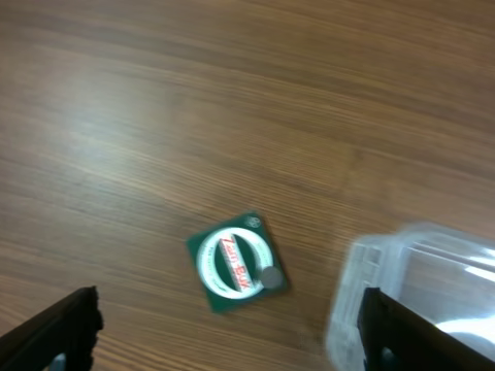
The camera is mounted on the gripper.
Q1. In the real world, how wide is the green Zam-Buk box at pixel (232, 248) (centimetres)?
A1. 6.3 centimetres

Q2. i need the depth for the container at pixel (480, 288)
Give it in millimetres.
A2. 291 millimetres

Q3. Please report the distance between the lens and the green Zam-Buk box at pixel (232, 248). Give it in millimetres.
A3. 267 millimetres

